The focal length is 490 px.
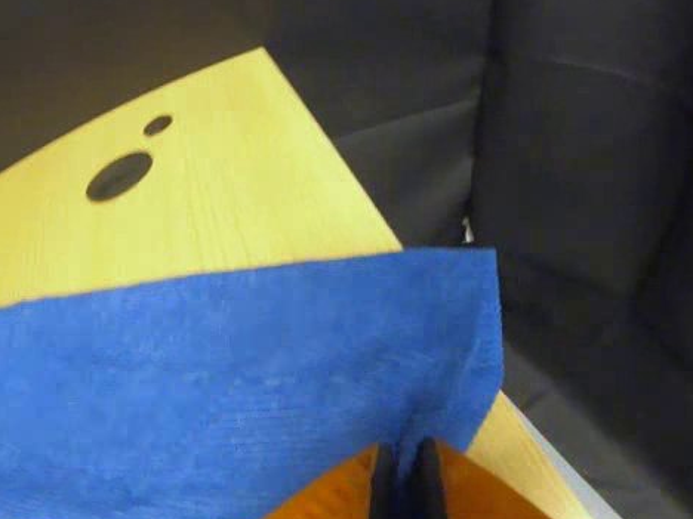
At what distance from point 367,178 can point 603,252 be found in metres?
0.35

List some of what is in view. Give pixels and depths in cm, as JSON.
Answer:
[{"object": "sleeve", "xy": [163, 399], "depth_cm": 17.9}, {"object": "table", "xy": [221, 178], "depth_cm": 28.1}]

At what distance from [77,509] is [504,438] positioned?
0.546 feet

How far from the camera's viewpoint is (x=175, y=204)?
272mm

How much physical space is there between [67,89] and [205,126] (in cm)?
18.5

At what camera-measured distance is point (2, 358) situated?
0.681 feet

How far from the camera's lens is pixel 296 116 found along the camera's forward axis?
12.57 inches

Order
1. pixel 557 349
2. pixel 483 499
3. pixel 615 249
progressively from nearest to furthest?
pixel 483 499 → pixel 615 249 → pixel 557 349

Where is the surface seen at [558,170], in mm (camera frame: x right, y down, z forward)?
(274, -135, 565)

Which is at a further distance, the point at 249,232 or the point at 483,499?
the point at 249,232

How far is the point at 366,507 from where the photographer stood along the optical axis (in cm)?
10.3

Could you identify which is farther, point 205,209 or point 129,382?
point 205,209

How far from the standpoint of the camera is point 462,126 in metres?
0.62

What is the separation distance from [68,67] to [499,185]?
0.58m

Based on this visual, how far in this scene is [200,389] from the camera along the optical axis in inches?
7.07

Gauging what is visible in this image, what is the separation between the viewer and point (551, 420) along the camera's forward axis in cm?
73.2

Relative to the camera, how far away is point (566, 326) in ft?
2.32

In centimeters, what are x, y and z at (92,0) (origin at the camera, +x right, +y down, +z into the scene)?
(-23.4, -25.9, 31.5)
